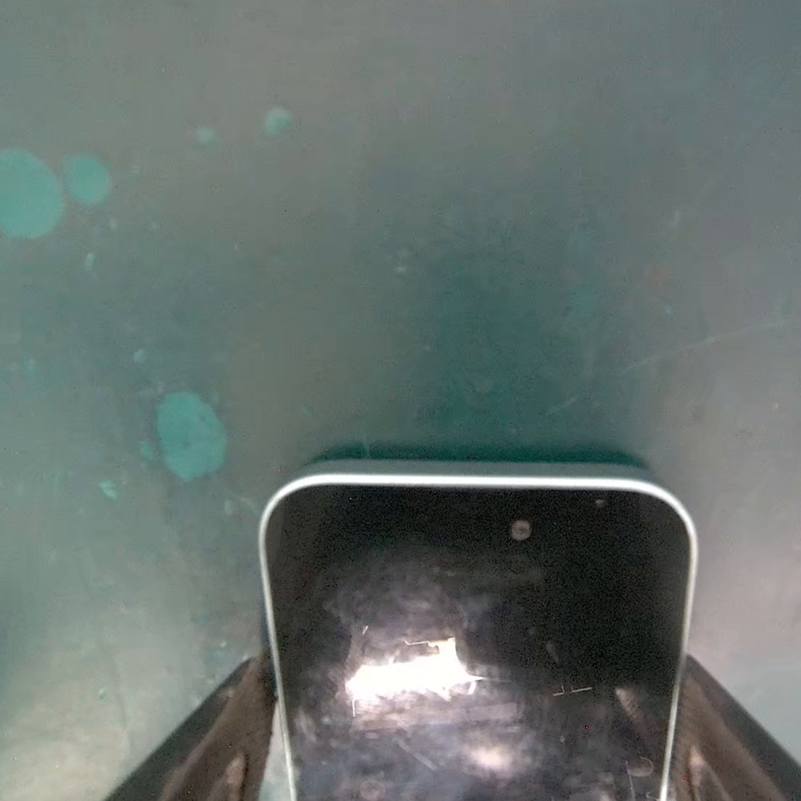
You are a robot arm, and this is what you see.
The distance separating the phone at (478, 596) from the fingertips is 26mm.
